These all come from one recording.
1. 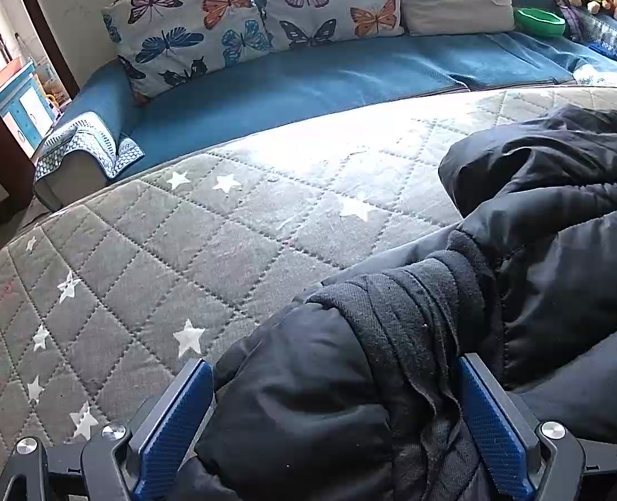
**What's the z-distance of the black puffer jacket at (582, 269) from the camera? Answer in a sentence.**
I'd say 11.7 centimeters.

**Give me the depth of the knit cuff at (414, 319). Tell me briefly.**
Roughly 11.8 centimeters from the viewpoint.

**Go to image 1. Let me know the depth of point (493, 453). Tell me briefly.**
Estimated at 7.5 centimeters.

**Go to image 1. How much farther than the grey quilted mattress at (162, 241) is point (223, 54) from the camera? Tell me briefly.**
Approximately 85.5 centimeters.

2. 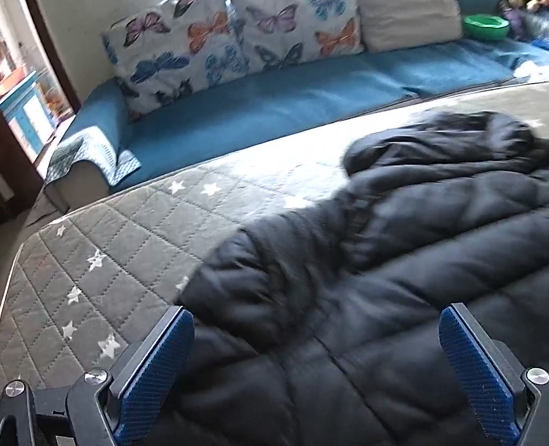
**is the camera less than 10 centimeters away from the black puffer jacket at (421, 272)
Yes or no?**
No

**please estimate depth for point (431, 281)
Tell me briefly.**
Around 17.8 centimeters.

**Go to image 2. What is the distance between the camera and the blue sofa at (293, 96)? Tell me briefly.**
About 109.1 centimeters.

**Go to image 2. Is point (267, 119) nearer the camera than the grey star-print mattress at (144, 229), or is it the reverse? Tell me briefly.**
Should be the grey star-print mattress at (144, 229).

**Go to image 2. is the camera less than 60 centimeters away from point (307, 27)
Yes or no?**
No

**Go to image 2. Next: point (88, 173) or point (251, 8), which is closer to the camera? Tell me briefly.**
Point (88, 173), it seems.

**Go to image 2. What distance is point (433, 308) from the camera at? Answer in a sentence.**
I'd estimate 17.2 centimeters.

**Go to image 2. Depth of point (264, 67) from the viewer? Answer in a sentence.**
Point (264, 67) sits about 128.6 centimeters away.

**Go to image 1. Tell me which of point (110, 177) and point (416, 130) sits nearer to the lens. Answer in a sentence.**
Pretty sure it's point (416, 130).

